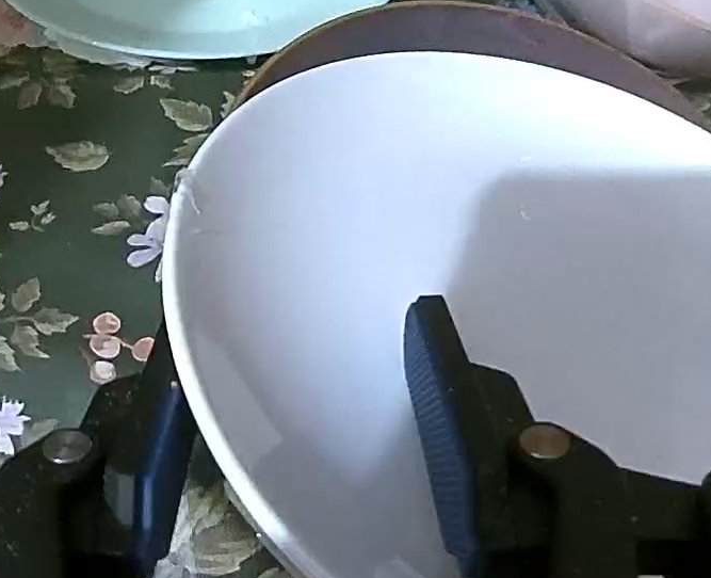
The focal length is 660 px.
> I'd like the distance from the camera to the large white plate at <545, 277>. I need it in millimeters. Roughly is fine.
About 160 mm.
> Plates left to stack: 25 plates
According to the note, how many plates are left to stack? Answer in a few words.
25 plates
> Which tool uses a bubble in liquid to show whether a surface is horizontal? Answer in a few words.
A spirit level
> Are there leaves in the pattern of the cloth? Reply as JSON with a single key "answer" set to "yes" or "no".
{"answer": "yes"}
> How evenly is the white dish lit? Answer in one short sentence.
It is unevenly lit, with a bright area on the left and top and a grey shadow on the right.
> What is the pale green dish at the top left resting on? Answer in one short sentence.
It is resting on a dark green floral cloth.
